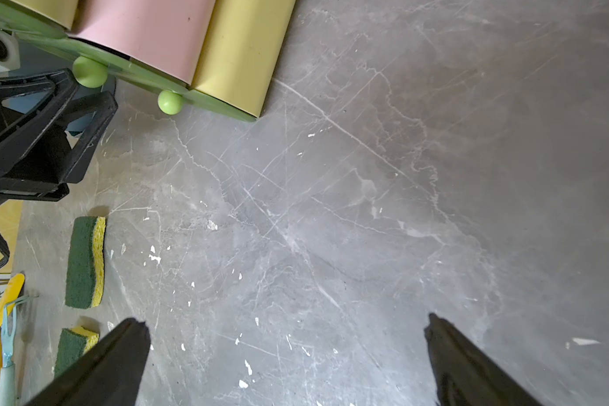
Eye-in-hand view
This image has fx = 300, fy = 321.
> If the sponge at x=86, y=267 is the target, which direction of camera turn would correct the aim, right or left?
Left
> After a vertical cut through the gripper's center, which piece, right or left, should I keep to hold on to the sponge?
Left
